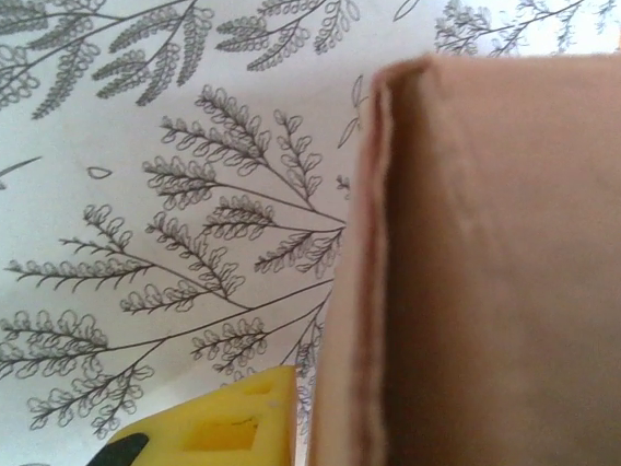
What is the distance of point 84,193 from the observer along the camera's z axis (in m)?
0.085

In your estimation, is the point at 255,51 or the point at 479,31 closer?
the point at 255,51

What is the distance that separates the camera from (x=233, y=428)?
0.072 meters

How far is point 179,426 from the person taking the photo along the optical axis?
6.7 cm

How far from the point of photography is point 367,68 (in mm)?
111

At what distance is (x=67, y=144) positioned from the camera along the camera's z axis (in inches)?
3.24

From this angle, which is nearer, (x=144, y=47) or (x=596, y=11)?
(x=144, y=47)

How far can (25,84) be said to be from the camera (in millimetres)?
78

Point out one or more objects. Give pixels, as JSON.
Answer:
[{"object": "upright wall", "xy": [504, 274]}]

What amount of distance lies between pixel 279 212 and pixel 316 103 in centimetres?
2.9

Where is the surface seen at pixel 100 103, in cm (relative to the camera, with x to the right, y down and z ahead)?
(-4.2, -2.6, 8.4)

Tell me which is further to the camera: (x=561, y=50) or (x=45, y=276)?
(x=561, y=50)

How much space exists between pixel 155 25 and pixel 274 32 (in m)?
0.027

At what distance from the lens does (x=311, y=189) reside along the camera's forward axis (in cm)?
11.0

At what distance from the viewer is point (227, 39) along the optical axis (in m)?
0.093

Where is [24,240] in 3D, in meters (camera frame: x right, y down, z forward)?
(-0.055, 0.001, 0.082)

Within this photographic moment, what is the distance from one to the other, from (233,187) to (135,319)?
3.7 cm

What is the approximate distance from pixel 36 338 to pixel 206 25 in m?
0.074
